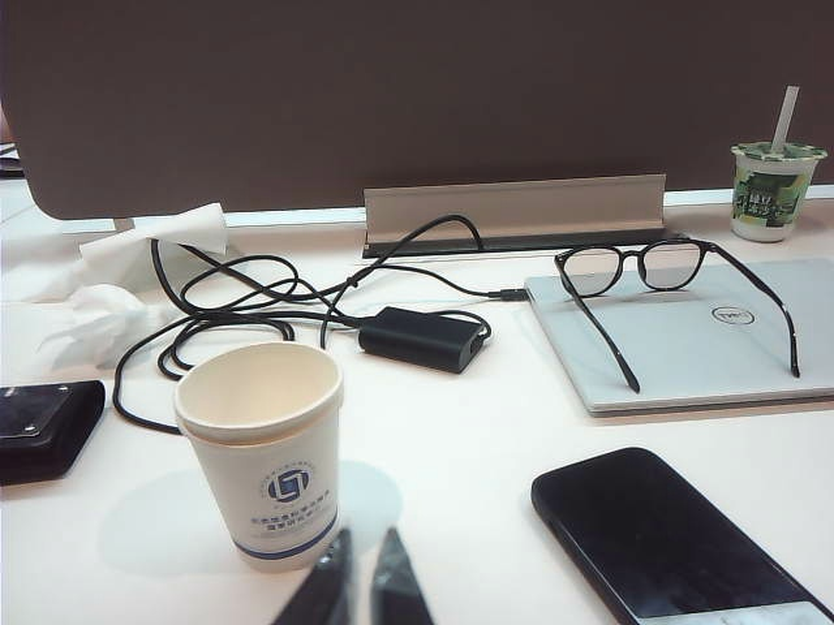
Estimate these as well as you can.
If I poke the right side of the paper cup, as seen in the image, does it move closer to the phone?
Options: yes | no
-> no
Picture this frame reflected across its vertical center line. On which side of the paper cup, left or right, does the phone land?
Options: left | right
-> left
